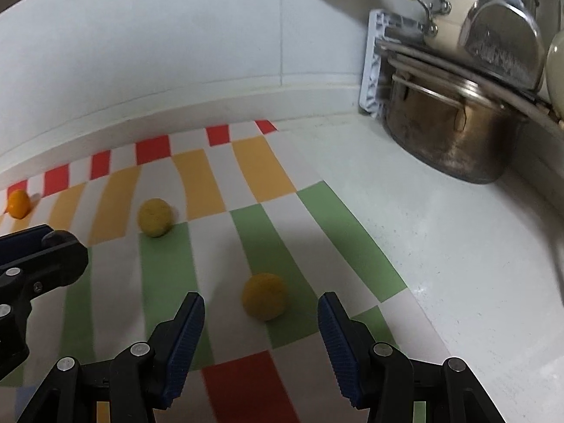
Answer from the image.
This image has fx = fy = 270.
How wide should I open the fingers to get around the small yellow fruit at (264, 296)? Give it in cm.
2.6 cm or so.
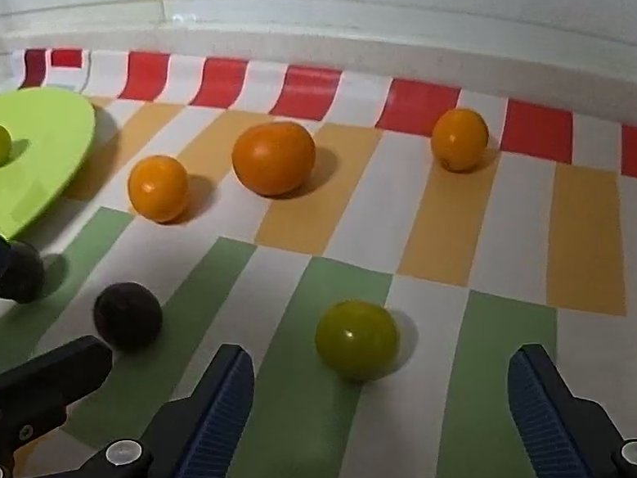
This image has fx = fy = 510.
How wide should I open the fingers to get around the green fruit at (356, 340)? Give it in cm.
3.1 cm or so.
